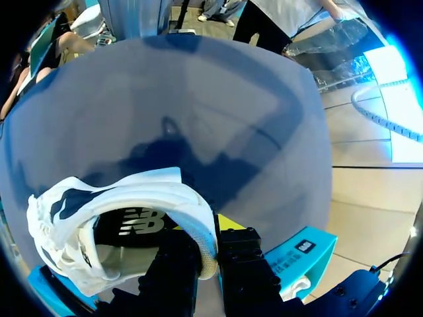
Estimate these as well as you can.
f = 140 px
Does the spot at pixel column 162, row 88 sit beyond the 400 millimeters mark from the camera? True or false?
False
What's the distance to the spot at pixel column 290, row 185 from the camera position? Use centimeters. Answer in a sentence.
From the viewpoint of this photo, the spot at pixel column 290, row 185 is 34.7 centimeters away.
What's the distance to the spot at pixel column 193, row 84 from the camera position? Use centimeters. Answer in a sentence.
The spot at pixel column 193, row 84 lies at roughly 26.3 centimeters from the camera.
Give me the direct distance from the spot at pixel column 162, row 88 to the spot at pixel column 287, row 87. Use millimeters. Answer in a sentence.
The 3D distance between the spot at pixel column 162, row 88 and the spot at pixel column 287, row 87 comes to 380 millimeters.
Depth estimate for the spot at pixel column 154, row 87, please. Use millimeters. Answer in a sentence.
The estimated depth of the spot at pixel column 154, row 87 from the camera is 238 millimeters.
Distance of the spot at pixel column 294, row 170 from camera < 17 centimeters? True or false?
False
